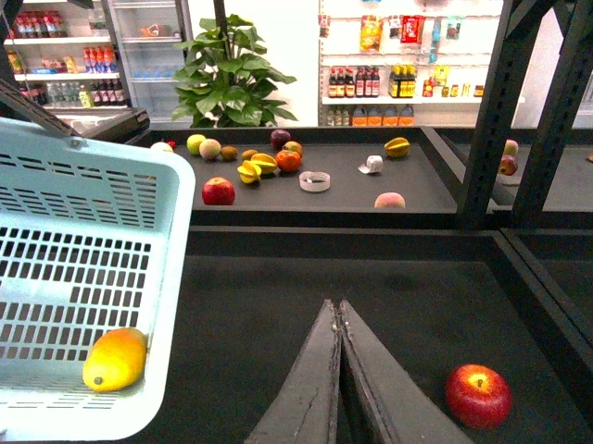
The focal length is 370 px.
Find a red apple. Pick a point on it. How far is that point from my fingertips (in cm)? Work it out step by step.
Where the fingertips would meet: at (325, 309), depth ≈ 10.0 cm
Red apple: at (476, 392), depth ≈ 48.6 cm
Forward = object depth - fingertip depth = 48.6 - 10.0 = 38.6 cm
Right of the fingertips ≈ 23.1 cm
Down from the fingertips ≈ 19.9 cm
Distance = √(forward² + right² + down²) = √(38.6² + 23.1² + 19.9²) = 49.2 cm
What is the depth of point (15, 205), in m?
0.501
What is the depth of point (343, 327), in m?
0.085
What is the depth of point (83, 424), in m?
0.310
